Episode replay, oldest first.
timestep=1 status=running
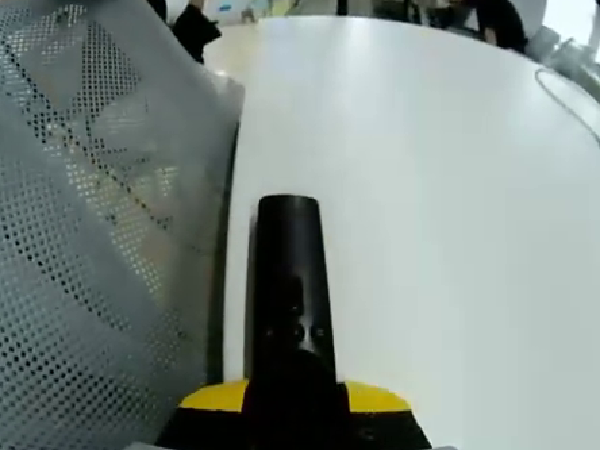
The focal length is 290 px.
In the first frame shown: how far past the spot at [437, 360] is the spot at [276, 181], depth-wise 7.5cm
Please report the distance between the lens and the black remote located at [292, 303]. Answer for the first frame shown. 12.7cm
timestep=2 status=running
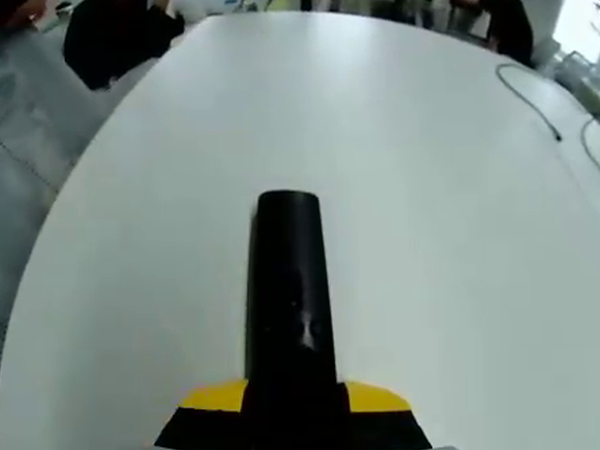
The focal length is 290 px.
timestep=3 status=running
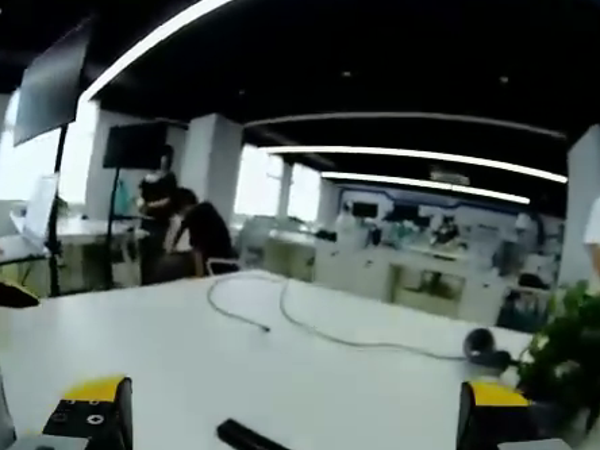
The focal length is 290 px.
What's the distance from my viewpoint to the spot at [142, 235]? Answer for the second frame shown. 16.6cm
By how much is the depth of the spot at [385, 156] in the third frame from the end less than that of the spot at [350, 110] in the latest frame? 327.8cm
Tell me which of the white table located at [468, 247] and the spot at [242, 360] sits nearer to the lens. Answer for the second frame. the spot at [242, 360]
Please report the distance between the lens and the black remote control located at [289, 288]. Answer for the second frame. 12.8cm
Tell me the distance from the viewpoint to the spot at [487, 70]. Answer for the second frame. 43.5cm
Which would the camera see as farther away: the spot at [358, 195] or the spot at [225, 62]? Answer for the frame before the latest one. the spot at [225, 62]
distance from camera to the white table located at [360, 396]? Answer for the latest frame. 44.3cm
